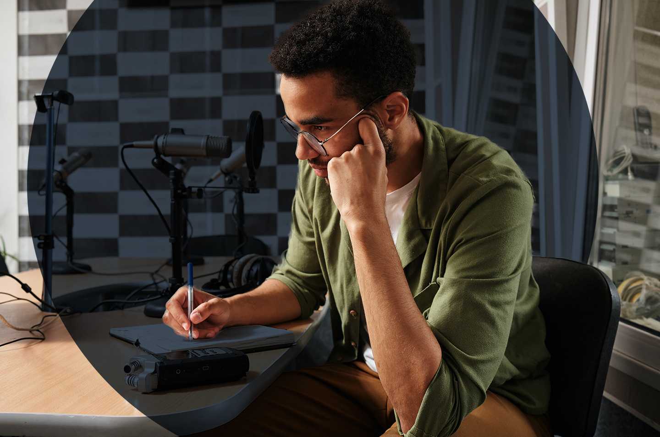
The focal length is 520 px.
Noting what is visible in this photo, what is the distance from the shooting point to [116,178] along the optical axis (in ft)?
10.1

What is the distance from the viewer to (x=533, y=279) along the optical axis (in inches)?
38.9

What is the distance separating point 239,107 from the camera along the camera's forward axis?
289 centimetres

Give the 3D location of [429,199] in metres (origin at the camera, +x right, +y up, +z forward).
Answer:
(0.18, 0.04, 0.94)

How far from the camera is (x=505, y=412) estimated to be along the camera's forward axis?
2.73ft

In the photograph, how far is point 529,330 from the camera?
94cm

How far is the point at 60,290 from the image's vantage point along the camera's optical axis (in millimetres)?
1478

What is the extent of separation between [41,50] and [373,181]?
318 centimetres

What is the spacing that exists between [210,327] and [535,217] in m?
1.28

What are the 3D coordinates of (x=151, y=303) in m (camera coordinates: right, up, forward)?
(-0.41, -0.20, 1.20)

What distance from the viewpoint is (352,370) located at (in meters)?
1.06

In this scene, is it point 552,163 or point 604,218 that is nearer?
point 604,218

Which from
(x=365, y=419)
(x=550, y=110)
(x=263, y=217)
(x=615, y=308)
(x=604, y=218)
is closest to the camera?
(x=615, y=308)

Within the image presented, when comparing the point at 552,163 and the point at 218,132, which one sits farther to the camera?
the point at 218,132

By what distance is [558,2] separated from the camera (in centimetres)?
153

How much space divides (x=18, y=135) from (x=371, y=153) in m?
3.14

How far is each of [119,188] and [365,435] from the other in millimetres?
2543

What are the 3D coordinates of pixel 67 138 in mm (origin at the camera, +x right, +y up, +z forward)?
(-1556, 474, 3078)

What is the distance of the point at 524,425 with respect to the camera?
83 cm

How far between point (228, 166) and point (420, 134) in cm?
92

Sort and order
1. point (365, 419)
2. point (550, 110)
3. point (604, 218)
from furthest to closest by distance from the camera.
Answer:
point (550, 110) > point (604, 218) > point (365, 419)

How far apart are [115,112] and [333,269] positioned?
2.37 metres
